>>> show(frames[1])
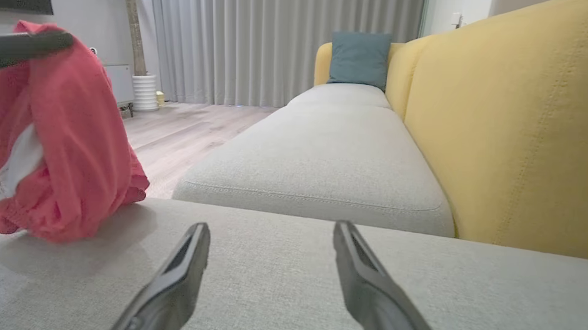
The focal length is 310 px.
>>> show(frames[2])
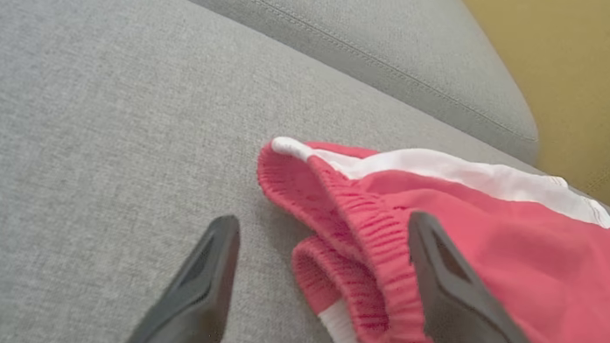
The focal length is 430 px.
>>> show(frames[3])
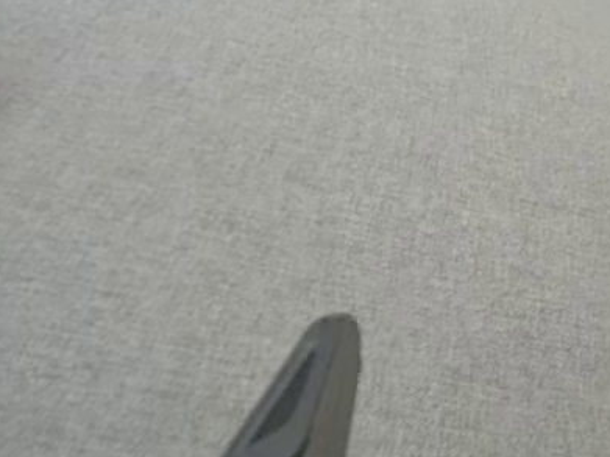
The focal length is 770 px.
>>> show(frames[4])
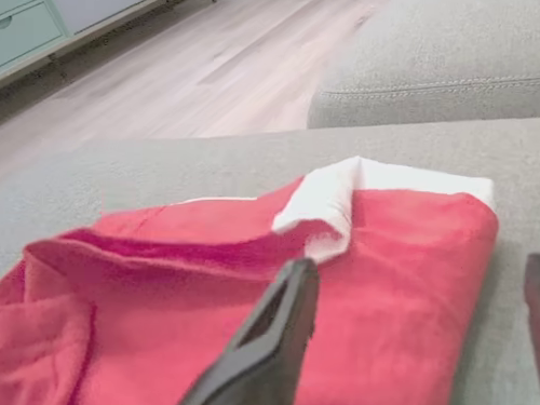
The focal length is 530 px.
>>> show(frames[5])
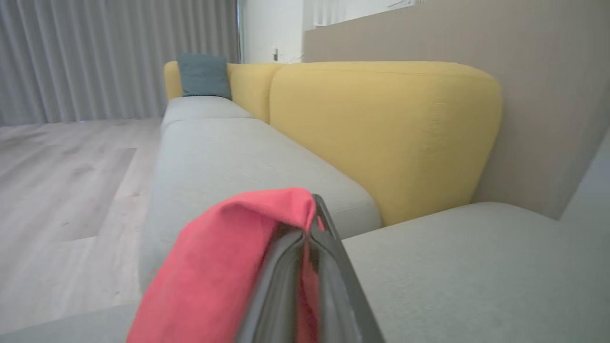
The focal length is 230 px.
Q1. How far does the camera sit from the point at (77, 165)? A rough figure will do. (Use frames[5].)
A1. About 150cm.

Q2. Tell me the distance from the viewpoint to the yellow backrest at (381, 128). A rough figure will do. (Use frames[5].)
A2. That's 64cm.

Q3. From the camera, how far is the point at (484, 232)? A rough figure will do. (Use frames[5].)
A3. Estimated at 44cm.

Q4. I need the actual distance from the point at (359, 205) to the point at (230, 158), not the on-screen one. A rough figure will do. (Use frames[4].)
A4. 22cm

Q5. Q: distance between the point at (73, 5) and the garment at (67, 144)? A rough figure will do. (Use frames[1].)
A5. Close to 328cm.

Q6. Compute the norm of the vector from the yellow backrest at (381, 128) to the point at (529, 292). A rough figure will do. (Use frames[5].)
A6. Somewhere around 46cm.

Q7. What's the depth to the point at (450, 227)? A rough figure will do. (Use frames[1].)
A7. Roughly 56cm from the viewpoint.

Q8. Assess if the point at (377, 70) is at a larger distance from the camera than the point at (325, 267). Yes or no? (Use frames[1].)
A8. Yes

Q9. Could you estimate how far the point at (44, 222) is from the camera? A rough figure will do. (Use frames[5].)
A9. About 95cm.

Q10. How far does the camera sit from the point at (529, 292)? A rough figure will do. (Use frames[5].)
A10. Close to 30cm.

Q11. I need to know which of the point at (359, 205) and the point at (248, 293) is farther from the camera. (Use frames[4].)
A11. I'd go with the point at (359, 205).

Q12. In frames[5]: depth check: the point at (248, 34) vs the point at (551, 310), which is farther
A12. The more distant is the point at (248, 34).

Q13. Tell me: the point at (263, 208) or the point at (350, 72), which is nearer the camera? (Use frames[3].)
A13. The point at (263, 208), it seems.

